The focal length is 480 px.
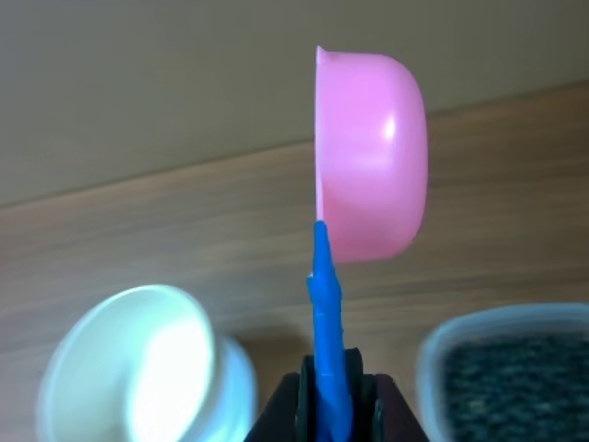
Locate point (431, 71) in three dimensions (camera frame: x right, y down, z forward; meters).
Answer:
(0.158, -0.171, 0.535)

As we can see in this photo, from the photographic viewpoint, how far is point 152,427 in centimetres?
46.7

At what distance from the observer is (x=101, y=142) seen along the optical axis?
26.35 inches

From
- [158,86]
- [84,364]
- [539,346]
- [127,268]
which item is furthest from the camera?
[127,268]

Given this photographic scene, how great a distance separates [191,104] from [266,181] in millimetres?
132

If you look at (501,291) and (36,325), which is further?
(36,325)

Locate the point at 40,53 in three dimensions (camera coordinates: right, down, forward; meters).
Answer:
(-0.274, -0.182, 0.546)

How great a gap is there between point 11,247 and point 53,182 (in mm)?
115

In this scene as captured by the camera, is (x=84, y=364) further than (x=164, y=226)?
No

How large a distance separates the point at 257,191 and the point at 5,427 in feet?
1.312

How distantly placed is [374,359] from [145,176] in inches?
17.40

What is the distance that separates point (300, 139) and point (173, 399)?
352 mm

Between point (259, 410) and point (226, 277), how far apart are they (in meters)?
0.162

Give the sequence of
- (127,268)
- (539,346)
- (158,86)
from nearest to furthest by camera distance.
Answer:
(539,346), (158,86), (127,268)

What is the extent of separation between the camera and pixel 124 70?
0.559 metres

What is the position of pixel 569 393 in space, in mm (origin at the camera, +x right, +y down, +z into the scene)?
(205, 129, 336)

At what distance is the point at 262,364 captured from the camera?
0.501 meters

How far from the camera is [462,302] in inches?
17.92

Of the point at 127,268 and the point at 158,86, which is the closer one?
the point at 158,86

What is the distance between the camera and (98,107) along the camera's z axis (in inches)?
24.11

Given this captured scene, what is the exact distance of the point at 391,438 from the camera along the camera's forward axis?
0.217 feet

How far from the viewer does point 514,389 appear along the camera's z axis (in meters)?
0.349

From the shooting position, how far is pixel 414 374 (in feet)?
1.437
